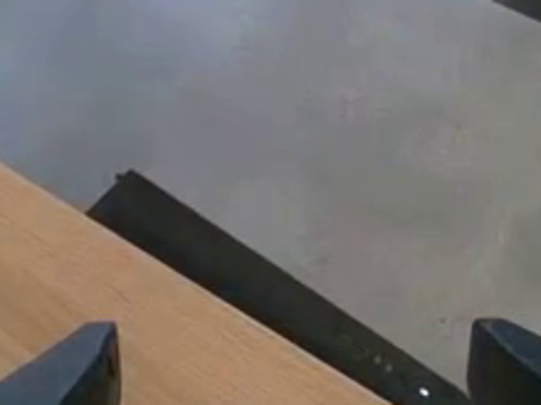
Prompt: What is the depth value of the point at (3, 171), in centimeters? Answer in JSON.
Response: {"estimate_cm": 32.3}

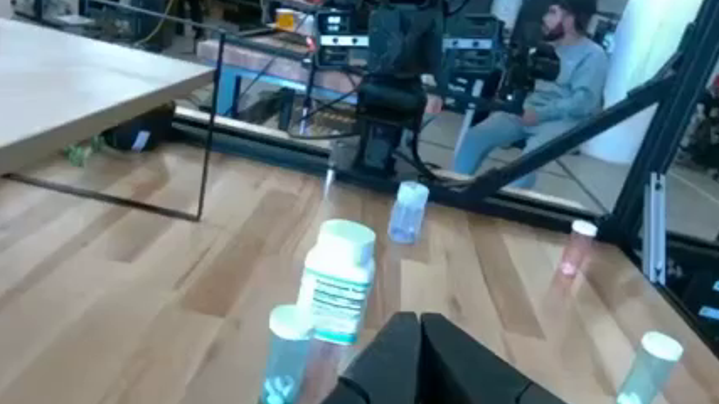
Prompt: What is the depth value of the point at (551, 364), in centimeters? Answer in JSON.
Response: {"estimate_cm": 42.7}

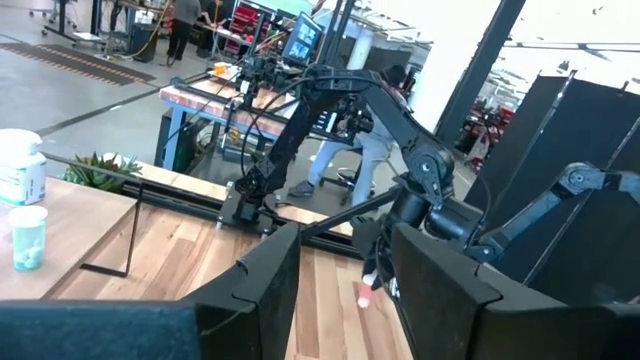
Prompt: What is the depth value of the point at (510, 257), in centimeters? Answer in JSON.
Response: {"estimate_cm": 289.7}

